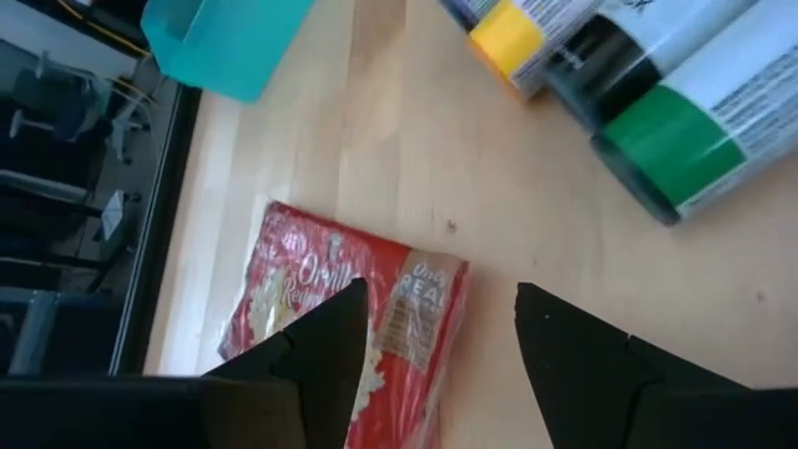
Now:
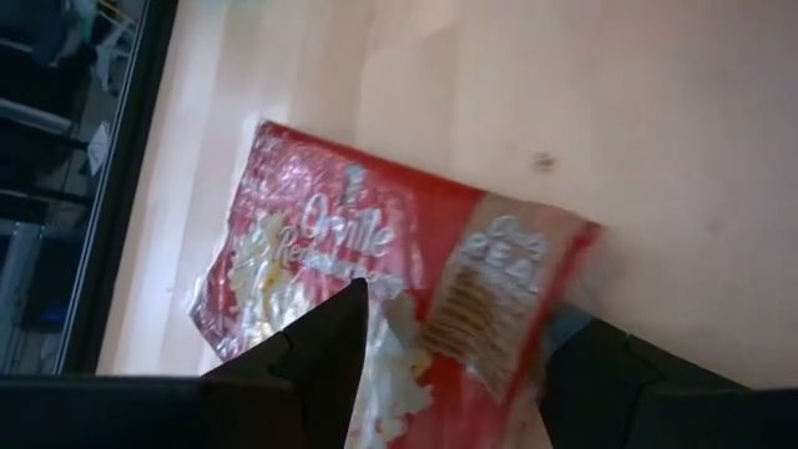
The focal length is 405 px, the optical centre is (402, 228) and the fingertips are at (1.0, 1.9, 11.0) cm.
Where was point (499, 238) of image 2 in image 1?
[418, 277]
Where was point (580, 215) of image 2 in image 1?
[459, 257]
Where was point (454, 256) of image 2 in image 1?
[394, 290]
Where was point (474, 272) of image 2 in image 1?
[406, 299]
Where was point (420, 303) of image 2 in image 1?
[376, 323]
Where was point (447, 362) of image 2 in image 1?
[391, 356]
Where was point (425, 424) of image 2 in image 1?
[380, 397]
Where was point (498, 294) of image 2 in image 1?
[420, 311]
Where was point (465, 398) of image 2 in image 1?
[404, 382]
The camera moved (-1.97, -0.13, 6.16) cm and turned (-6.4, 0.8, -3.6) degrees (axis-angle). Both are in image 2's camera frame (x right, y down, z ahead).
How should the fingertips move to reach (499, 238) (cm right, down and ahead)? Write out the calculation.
Match in image 1: (418, 277)
Lens distortion: small
Corrected for the turn = (418, 277) rotated by (6.4, -0.8, 3.6) degrees = (411, 232)
Shift in x = 411 − 499 = -88 px
Pixels from centre = 411 − 402 = 9 px
Depth = (focal length × move right − pixels from centre × move ahead) / shift = (405 × (-1.97) − 9 × 6.16) / (-88) = (-797.85 − 55.44) / (-88) = -853.29 / (-88) = 9.7 cm
Right of the camera = (x − centre x) × depth / focal length = (499 − 402) × 9.7 / 405 = 2.3 cm
Down from the camera = (y − centre y) × depth / focal length = (238 − 228) × 9.7 / 405 = 0.2 cm
From the fingertips = (right, down, depth) − fingertips = (2.3, 0.2, 9.7) − (1.0, 1.9, 11.0) = (1.3, -1.7, -1.3) cm
Between the fingers? no
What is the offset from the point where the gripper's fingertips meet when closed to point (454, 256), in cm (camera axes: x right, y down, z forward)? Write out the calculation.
Match in image 1: (394, 290)
Lens distortion: small
Corrected for the turn = (394, 290) rotated by (6.4, -0.8, 3.6) degrees = (386, 244)
Shift in x = 386 − 454 = -68 px
Pixels from centre = 386 − 402 = -16 px
Depth = (focal length × move right − pixels from centre × move ahead) / shift = (405 × (-1.97) − (-16) × 6.16) / (-68) = (-797.85 − (-98.56)) / (-68) = -699.29 / (-68) = 10.3 cm
Right of the camera = (x − centre x) × depth / focal length = (454 − 402) × 10.3 / 405 = 1.3 cm
Down from the camera = (y − centre y) × depth / focal length = (256 − 228) × 10.3 / 405 = 0.7 cm
From the fingertips = (right, down, depth) − fingertips = (1.3, 0.7, 10.3) − (1.0, 1.9, 11.0) = (0.3, -1.2, -0.7) cm
Between the fingers? maybe
